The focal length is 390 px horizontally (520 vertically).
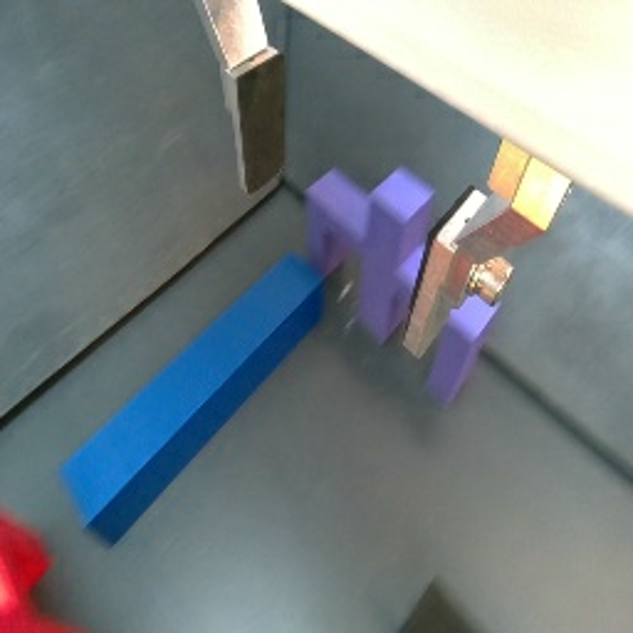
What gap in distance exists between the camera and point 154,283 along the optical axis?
339 mm

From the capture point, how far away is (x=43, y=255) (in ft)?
0.97

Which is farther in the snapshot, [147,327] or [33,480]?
[147,327]

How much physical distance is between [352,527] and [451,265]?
180 mm

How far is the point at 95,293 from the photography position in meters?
0.32

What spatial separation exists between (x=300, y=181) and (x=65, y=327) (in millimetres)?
241

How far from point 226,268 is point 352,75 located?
0.597ft

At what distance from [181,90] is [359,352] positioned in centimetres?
23.8

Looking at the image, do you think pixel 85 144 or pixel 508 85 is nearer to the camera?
pixel 508 85

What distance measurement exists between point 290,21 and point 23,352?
13.60 inches

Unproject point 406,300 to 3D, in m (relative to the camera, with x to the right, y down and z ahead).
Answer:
(0.079, -0.011, 0.314)

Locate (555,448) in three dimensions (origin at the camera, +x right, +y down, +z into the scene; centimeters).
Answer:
(17.8, 7.0, 27.7)

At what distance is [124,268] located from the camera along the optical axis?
1.074ft

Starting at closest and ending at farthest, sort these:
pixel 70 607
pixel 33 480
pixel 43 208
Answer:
1. pixel 70 607
2. pixel 33 480
3. pixel 43 208

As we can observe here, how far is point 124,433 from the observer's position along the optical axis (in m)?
0.25

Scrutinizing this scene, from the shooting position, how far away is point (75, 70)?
0.992 feet

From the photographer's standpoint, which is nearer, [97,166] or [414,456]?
[414,456]

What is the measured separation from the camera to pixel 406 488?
0.27 meters

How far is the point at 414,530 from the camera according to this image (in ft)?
0.83

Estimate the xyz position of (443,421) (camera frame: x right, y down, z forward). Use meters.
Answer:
(0.100, 0.057, 0.288)

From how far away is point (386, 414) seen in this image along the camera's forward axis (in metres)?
0.29

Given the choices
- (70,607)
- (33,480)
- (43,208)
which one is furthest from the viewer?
(43,208)

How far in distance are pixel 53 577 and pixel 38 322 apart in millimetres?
139
